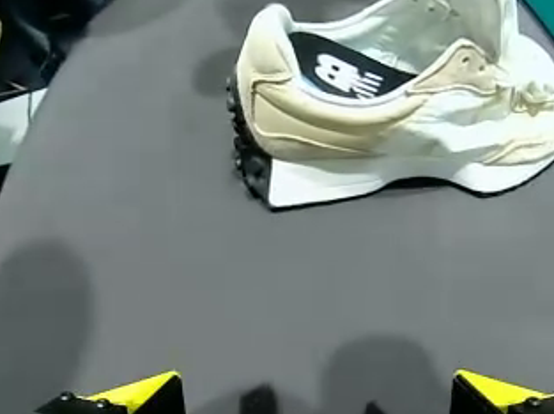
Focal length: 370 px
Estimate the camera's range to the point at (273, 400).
7.6 inches
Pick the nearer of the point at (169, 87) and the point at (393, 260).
The point at (393, 260)
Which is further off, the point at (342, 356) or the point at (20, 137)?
The point at (20, 137)
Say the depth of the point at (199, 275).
9.3 inches
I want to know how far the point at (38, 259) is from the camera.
10.0 inches
